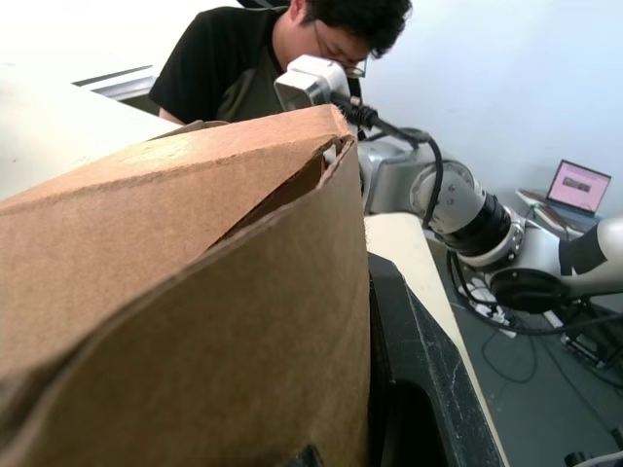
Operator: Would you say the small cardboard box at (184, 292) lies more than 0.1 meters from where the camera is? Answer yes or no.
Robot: no
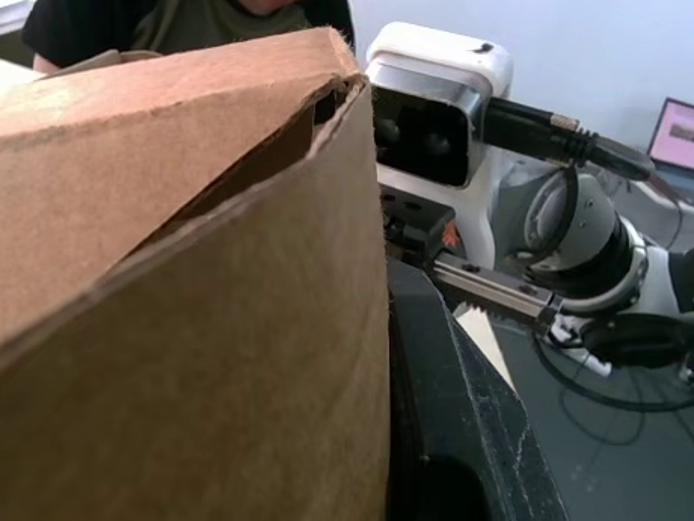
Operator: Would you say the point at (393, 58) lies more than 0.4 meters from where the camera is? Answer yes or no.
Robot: no
